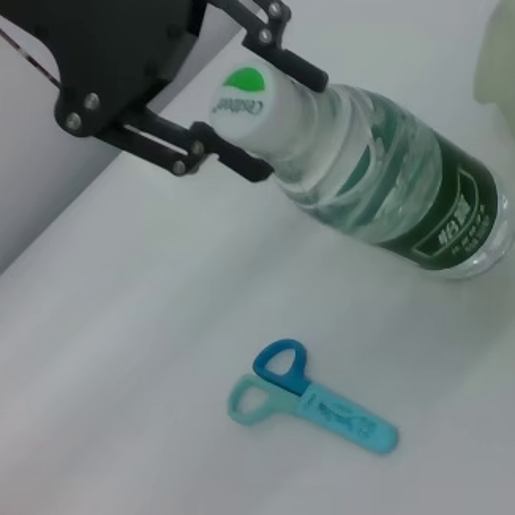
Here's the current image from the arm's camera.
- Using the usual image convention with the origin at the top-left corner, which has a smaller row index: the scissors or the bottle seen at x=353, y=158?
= the bottle
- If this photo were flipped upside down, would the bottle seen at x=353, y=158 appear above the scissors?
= no
